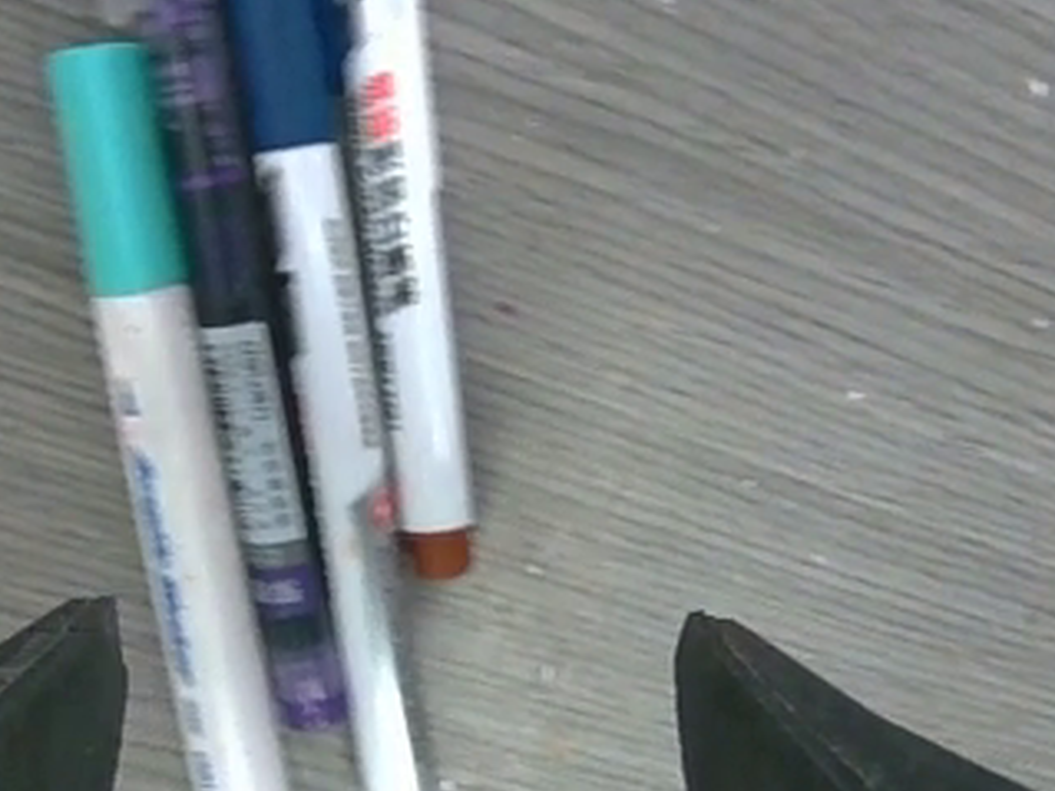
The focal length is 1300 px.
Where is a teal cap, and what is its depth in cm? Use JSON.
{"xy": [100, 87], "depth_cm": 15.6}
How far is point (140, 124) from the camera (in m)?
0.159
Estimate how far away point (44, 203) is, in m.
0.167
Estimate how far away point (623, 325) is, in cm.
18.7
